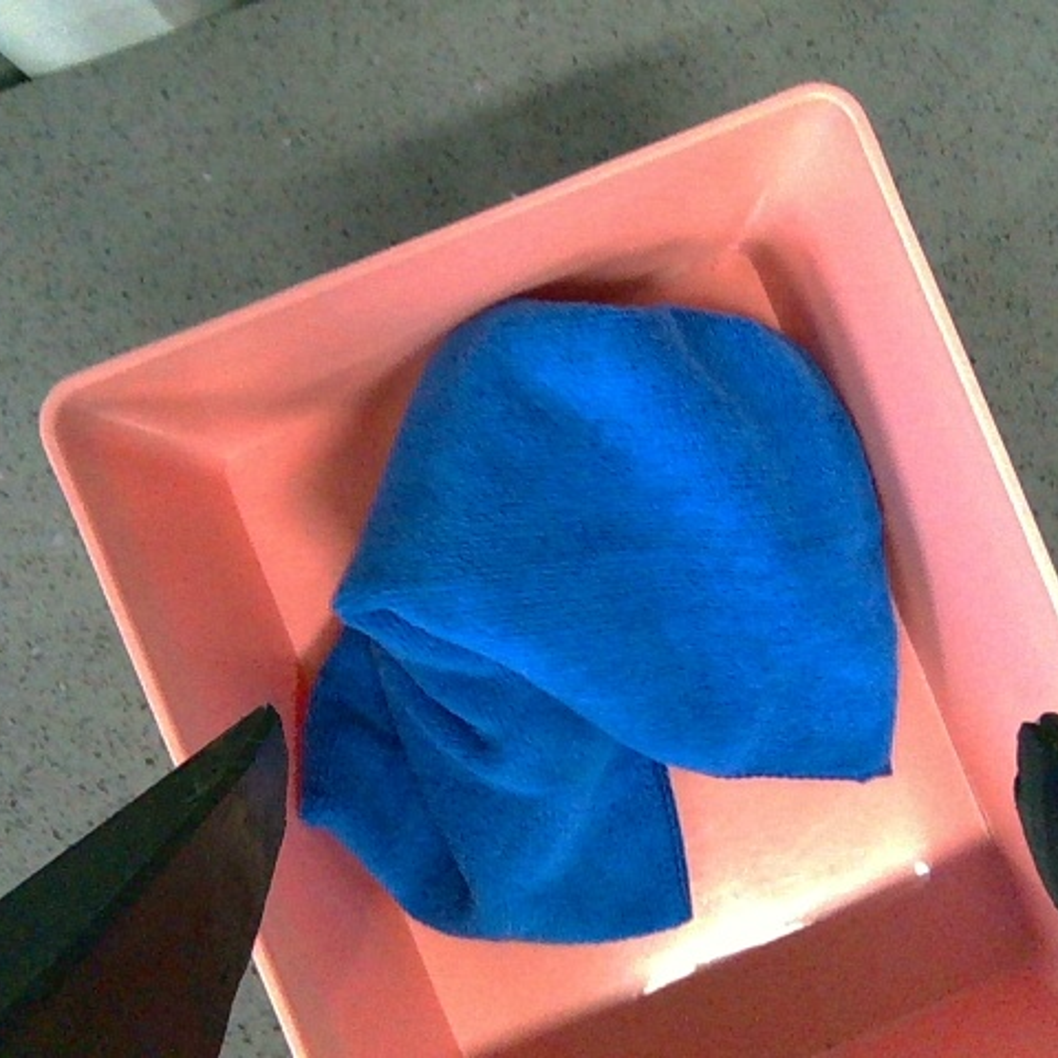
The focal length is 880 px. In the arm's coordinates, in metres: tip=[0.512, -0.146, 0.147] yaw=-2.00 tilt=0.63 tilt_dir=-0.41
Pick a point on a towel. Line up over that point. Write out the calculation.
Towel: pixel (620, 629)
Going straight down, the gripper lands at: (594, 668)
Gap right in the image ≈ 0.008 m
Gap up in the image ≈ 0.013 m
Image right, in the arm's axes = (cos(yaw), sin(yaw)) = (cos(-2.00), sin(-2.00)) = (-0.416, -0.909)
Image up, in the arm's axes = (-sin(yaw), cos(yaw)) = (0.909, -0.416)
Move = gap right * image right + gap up * image up = 0.008 * (-0.416, -0.909) + 0.013 * (0.909, -0.416) = (0.008, -0.013) m
New position = tip + move = (0.512, -0.146) + (0.008, -0.013) = (0.520, -0.159) m
Distance to move = sqrt(0.008^2 + (-0.013)^2) = 0.015 m
Lined up already (within 0.02 m)? 0.015 < 0.02, so yes
